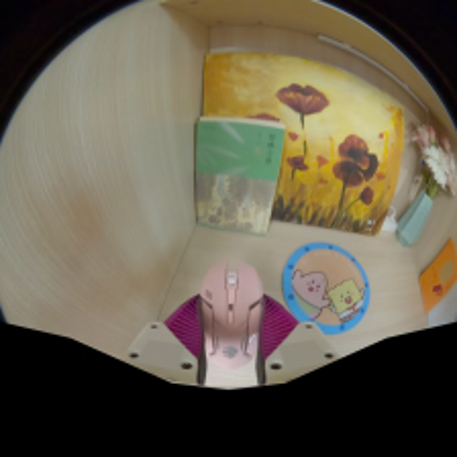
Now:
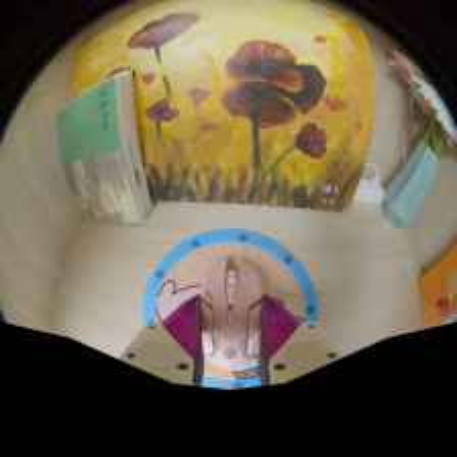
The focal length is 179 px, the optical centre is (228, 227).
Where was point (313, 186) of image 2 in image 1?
[363, 220]
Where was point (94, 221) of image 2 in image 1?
[214, 227]
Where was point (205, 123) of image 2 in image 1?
[321, 178]
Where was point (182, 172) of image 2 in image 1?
[299, 204]
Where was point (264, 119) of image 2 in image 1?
[349, 182]
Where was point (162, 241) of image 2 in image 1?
[285, 247]
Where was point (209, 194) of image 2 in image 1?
[310, 220]
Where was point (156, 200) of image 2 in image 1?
[273, 220]
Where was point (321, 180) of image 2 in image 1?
[367, 217]
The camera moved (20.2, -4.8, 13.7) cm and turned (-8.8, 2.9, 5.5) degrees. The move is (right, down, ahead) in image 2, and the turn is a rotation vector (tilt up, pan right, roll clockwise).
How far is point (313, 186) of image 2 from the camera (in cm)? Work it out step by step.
Same point in image 1: (363, 220)
Lens distortion: too large to triangulate
Depth ≈ 23.9 cm
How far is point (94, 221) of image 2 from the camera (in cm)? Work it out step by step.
Same point in image 1: (214, 227)
Lens distortion: too large to triangulate
Depth ≈ 27.3 cm
